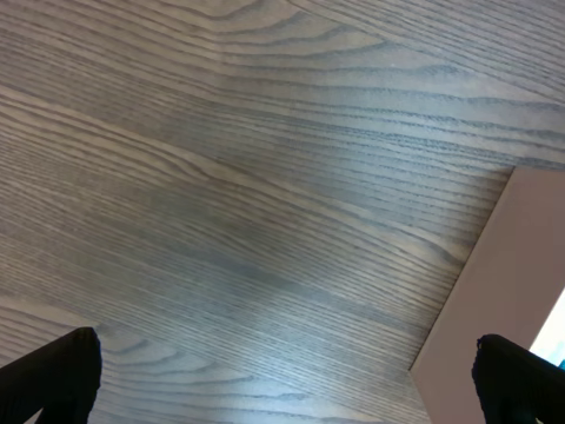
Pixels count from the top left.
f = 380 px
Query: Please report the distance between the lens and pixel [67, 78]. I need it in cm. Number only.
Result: 28.9
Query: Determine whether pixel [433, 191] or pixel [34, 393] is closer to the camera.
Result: pixel [34, 393]
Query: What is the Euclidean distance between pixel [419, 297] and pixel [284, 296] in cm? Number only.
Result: 10.8
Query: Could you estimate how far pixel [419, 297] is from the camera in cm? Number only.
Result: 30.0
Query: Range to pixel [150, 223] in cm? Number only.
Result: 30.5
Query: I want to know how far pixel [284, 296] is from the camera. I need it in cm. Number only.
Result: 30.7
